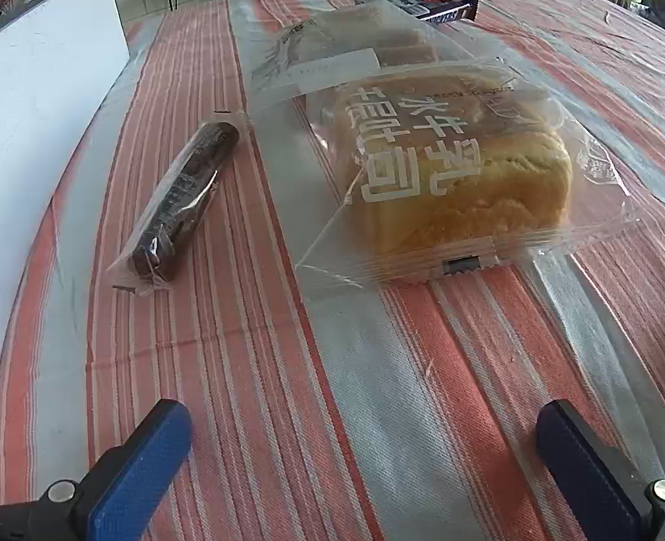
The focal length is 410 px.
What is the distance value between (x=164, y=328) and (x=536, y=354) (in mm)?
124

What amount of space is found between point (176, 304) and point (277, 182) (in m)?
0.069

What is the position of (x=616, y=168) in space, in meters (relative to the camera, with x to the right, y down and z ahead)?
(0.151, -0.057, 0.174)

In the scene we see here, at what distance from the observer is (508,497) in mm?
90

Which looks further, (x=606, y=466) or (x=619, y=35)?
(x=619, y=35)

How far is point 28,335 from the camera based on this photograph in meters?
0.132

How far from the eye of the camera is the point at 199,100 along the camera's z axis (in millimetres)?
234

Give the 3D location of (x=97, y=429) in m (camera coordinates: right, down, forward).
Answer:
(-0.077, 0.050, 0.109)

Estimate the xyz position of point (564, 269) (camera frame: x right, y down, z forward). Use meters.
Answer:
(0.087, -0.001, 0.136)

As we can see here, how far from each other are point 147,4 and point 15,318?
2.657 metres

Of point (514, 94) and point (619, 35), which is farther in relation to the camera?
point (619, 35)

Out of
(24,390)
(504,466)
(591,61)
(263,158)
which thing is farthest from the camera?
(591,61)

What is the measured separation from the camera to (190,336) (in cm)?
12.8

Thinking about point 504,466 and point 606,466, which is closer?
point 606,466

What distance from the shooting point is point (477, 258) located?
0.116 m

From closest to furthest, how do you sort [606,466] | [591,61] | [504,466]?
[606,466], [504,466], [591,61]

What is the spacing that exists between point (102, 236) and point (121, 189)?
32mm

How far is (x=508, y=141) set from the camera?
4.36 inches

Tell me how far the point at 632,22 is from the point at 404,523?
726 mm

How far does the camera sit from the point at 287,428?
10.8 cm

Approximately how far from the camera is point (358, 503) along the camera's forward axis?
94 millimetres

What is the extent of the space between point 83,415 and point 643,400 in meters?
0.187

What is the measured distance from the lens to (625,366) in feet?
0.357
